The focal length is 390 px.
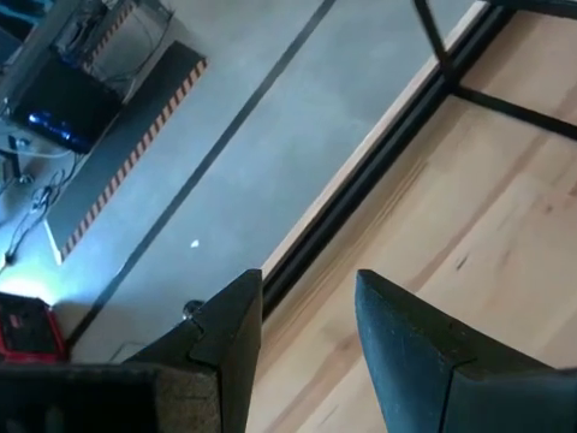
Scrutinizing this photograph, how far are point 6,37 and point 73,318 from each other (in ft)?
6.699

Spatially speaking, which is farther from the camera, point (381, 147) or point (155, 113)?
point (155, 113)

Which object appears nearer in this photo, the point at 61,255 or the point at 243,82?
the point at 243,82

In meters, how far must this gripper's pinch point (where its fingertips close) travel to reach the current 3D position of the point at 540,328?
0.244

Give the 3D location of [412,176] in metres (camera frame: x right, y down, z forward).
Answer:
(0.116, -0.038, 0.366)

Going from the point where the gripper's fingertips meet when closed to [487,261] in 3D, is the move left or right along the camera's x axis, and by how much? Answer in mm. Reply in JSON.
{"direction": "right", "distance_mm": 149}

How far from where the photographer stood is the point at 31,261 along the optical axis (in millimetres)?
2565

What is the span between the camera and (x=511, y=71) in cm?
35.1

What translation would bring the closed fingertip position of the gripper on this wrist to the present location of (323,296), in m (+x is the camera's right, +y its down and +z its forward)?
(0.026, 0.056, 0.262)

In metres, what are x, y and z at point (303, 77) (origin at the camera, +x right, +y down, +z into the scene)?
(0.068, -0.638, 1.793)

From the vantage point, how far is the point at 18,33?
2.643 metres

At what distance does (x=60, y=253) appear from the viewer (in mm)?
2402

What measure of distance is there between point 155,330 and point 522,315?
1687 millimetres

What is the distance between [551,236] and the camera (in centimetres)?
29.1

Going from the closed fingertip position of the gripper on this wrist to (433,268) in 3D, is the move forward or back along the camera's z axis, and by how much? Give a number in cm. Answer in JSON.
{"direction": "forward", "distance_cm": 21.7}

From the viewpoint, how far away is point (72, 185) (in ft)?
8.607

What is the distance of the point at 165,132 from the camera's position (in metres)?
2.248

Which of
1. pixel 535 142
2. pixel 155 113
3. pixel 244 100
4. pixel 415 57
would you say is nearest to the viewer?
pixel 535 142

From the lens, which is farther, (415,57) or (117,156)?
(117,156)

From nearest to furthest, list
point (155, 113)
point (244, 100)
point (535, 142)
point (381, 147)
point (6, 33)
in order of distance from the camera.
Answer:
point (535, 142) → point (381, 147) → point (244, 100) → point (155, 113) → point (6, 33)

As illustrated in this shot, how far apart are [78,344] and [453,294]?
2.170m

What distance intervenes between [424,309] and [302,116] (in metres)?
1.693

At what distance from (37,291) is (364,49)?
2370 millimetres

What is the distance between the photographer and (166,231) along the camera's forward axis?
6.315 feet

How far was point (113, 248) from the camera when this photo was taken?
211.8 cm

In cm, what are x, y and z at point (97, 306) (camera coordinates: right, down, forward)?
(-100.6, 47.2, 201.2)

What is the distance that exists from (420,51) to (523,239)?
4.622ft
